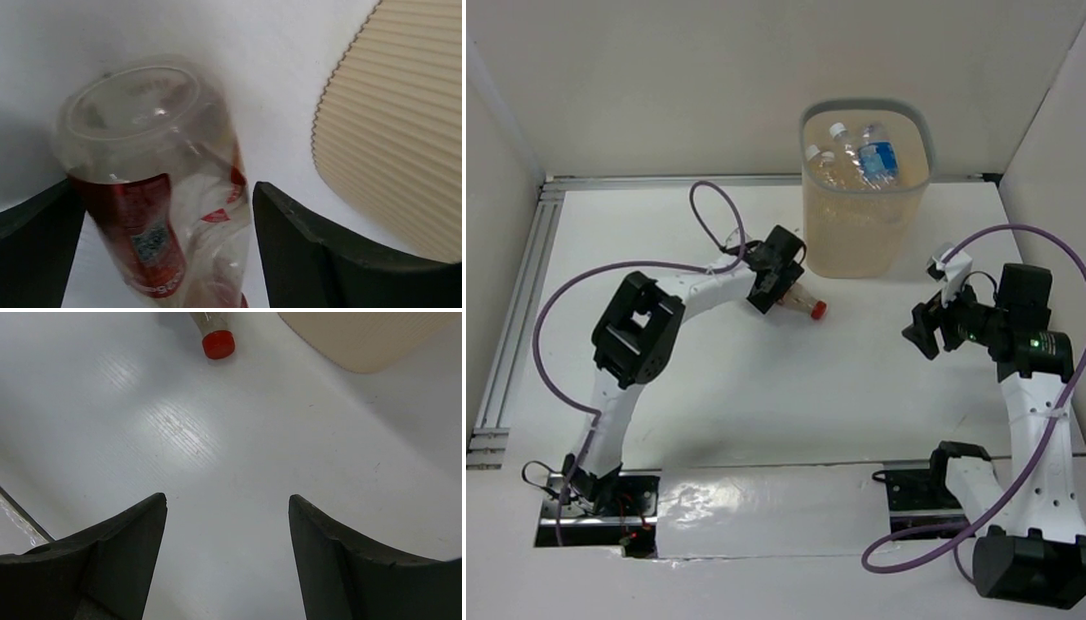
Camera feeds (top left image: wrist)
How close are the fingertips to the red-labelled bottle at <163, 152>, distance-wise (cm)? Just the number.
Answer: 4.0
